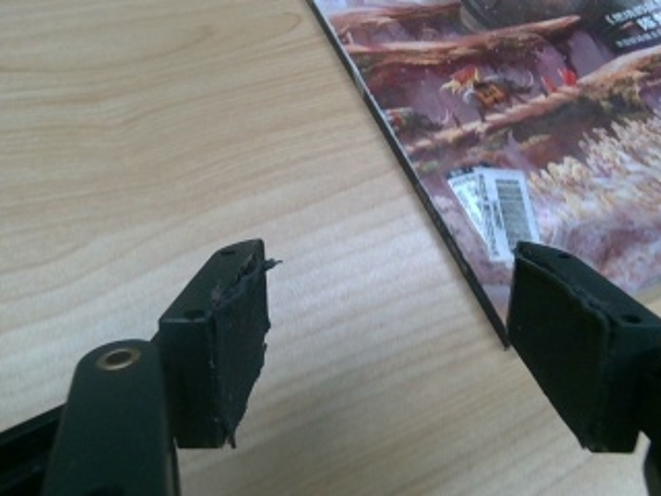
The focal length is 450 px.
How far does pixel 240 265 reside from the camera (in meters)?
0.08

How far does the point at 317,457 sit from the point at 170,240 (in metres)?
0.08

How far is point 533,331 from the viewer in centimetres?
8.4

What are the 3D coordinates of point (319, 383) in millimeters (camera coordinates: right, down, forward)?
(-3, 39, 131)

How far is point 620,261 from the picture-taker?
156mm

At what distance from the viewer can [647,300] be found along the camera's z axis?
0.500 feet

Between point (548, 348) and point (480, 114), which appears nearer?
point (548, 348)

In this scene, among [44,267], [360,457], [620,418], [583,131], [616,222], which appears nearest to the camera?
[620,418]

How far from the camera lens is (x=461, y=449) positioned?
0.12 m

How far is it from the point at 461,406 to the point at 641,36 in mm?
213

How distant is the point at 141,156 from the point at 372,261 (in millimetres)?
93

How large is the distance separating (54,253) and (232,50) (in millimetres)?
112

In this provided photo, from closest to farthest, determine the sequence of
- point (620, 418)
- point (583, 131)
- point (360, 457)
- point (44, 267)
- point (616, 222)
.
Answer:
point (620, 418)
point (360, 457)
point (44, 267)
point (616, 222)
point (583, 131)

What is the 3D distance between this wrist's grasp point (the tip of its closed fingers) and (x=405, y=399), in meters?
0.04

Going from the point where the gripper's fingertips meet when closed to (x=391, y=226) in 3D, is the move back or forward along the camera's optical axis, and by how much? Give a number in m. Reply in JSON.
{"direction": "forward", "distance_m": 0.046}

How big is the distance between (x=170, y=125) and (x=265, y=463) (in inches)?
4.95

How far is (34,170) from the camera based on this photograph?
15.9 cm

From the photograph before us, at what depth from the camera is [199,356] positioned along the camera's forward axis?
6.8 cm

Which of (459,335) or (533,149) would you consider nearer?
(459,335)

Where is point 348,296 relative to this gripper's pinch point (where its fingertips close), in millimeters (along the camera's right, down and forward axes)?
(-8, 8, 31)

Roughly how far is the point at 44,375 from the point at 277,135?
11.0 cm

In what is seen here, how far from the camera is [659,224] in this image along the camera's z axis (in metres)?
0.17

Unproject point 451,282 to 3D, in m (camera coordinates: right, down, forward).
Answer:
(0.041, 0.011, 0.150)

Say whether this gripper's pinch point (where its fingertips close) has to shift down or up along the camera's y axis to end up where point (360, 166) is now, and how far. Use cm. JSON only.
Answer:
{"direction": "up", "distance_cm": 3.9}

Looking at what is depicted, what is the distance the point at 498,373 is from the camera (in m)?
0.14

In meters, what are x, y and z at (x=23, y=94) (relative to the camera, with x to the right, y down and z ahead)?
(-0.118, -0.059, 0.176)
